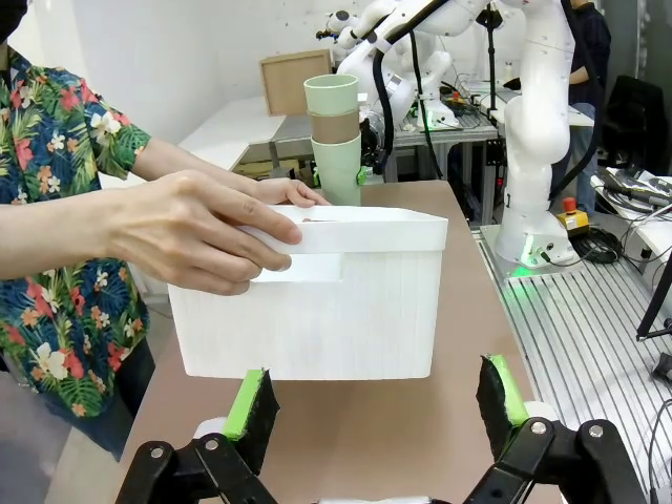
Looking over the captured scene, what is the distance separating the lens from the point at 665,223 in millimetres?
808

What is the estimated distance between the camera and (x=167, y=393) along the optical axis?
1.811 feet

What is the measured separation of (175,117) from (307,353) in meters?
2.573

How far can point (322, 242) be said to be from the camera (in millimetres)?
295

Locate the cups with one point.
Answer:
[336,135]

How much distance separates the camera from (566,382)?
0.618m

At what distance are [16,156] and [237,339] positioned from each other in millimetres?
496

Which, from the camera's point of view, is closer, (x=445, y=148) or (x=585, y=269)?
(x=585, y=269)

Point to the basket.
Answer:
(314, 315)

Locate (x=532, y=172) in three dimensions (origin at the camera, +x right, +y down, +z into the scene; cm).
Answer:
(45.1, -20.1, 78.8)

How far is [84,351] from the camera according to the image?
0.618m

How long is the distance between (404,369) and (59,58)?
2093 millimetres

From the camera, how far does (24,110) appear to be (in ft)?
1.449

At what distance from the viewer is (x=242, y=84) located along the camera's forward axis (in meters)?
3.279

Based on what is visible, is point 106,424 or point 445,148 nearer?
point 106,424

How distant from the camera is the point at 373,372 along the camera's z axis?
35.1 cm

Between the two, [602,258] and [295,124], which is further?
[295,124]

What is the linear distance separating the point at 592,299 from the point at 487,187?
140.4cm

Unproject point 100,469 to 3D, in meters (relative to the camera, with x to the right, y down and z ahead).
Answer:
(-1.080, 0.955, 1.296)
